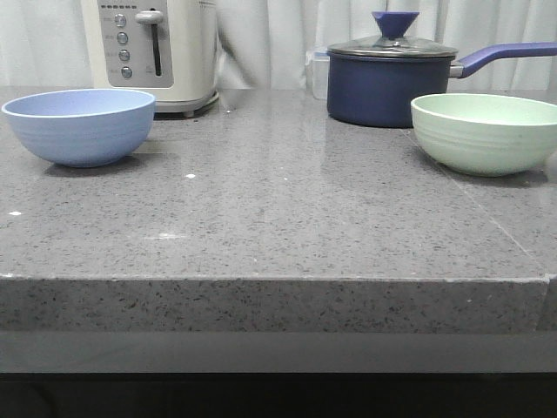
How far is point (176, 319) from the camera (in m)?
0.255
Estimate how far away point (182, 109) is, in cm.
57.9
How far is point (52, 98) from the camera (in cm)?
45.0
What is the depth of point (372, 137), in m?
0.546
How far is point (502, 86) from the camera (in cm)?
85.0
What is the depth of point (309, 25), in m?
0.835
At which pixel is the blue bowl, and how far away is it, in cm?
(68, 127), 35.6 cm
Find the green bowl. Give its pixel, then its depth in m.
(486, 135), 0.341 m
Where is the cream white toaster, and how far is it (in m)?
(166, 50), 0.544 m
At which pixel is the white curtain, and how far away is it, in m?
(261, 43), 0.838 m
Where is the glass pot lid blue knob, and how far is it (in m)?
(395, 24), 0.553 m
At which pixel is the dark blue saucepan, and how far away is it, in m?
(377, 82), 0.525 m
